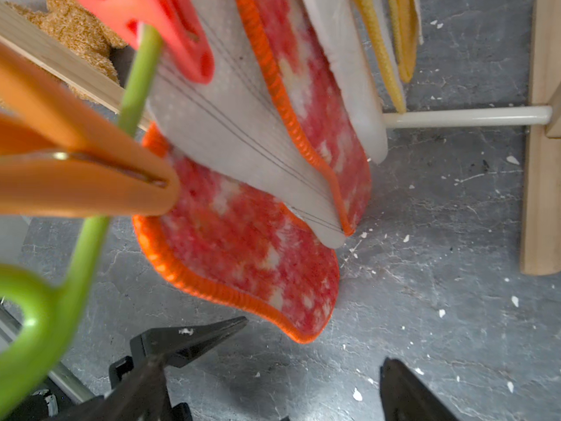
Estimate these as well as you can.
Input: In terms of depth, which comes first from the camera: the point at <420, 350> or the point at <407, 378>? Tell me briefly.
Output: The nearer one is the point at <407, 378>.
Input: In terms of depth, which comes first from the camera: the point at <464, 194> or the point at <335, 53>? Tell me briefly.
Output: The nearer one is the point at <335, 53>.
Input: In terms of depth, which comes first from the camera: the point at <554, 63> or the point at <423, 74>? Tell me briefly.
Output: The nearer one is the point at <554, 63>.
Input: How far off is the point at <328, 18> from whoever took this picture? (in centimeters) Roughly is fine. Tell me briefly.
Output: Looks like 14cm.
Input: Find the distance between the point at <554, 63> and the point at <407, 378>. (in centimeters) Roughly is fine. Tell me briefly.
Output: Estimated: 29cm.
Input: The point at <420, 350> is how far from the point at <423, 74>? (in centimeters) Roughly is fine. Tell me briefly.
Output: About 24cm.
